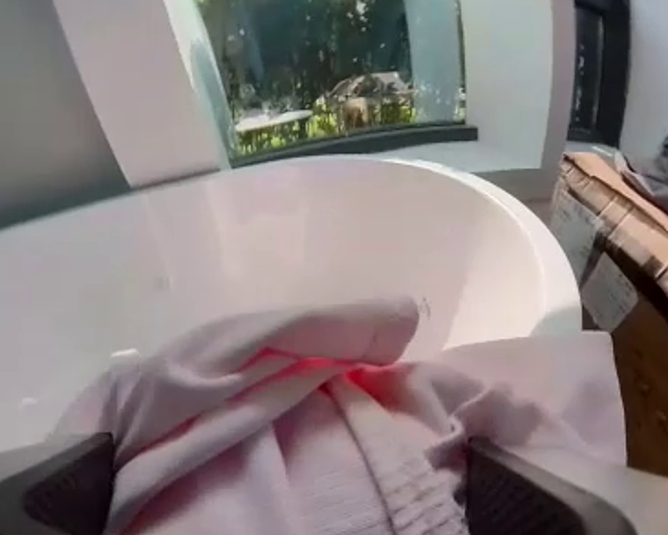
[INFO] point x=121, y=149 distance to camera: 18 in
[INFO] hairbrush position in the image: not in view
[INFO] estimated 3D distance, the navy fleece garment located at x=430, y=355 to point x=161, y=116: no navy fleece garment in view
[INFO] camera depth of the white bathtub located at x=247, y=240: 20 in
